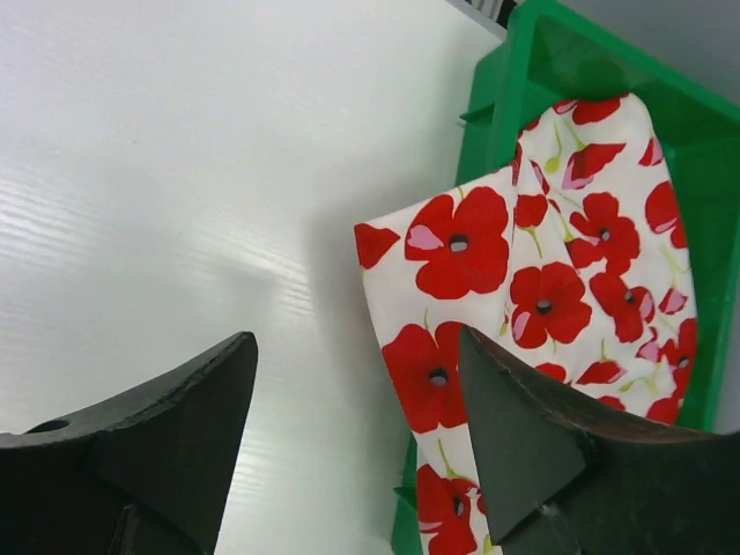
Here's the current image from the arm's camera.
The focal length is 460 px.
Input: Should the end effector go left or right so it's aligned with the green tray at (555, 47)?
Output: right
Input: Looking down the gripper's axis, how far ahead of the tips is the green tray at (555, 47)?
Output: around 8.4 inches
